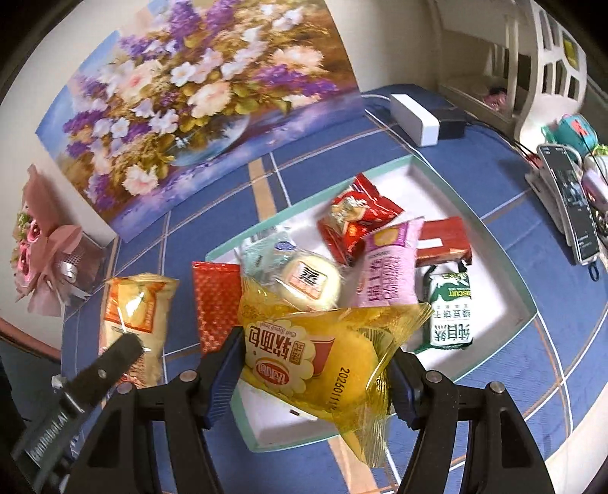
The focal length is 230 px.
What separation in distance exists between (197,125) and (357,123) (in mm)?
274

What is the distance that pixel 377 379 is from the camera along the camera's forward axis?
0.08m

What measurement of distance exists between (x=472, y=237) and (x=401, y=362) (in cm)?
19.8

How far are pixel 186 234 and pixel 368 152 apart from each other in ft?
1.04

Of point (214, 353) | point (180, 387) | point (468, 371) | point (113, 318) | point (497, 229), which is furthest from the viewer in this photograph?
point (497, 229)

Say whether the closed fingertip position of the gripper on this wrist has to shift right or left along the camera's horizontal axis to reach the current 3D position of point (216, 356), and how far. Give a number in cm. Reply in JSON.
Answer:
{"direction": "left", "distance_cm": 3.8}

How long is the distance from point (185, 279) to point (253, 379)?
0.26 metres

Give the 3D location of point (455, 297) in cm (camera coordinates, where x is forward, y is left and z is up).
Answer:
(16.5, -12.2, -2.5)

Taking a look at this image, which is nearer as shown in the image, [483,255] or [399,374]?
[399,374]

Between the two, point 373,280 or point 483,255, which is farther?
point 483,255

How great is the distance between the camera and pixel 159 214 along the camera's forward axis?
1.321 ft

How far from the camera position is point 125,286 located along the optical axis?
0.396 feet

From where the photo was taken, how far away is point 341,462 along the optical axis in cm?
15.3

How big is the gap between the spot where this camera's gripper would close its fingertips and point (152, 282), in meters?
0.11

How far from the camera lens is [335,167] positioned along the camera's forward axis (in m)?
0.31

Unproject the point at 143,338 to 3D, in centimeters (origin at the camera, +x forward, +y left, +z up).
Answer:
(12.2, 10.9, -4.7)

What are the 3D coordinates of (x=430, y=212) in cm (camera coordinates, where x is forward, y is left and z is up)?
(23.3, -13.9, 6.2)

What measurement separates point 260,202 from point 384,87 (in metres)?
0.41

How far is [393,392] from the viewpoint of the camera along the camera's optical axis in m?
0.08

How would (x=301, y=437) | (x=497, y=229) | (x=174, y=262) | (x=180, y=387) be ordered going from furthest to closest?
(x=174, y=262) > (x=497, y=229) > (x=301, y=437) > (x=180, y=387)

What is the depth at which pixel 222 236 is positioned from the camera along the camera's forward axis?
12.45 inches

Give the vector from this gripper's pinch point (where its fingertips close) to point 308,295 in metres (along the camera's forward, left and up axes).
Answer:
(0.058, 0.001, 0.014)

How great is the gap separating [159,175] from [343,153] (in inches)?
13.10

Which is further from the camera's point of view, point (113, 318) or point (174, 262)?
point (174, 262)

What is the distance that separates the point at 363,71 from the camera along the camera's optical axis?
1.194ft

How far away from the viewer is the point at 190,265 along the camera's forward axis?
314 millimetres

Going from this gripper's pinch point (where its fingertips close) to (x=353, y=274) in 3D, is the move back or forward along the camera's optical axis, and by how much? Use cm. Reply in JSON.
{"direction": "forward", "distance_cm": 8.5}
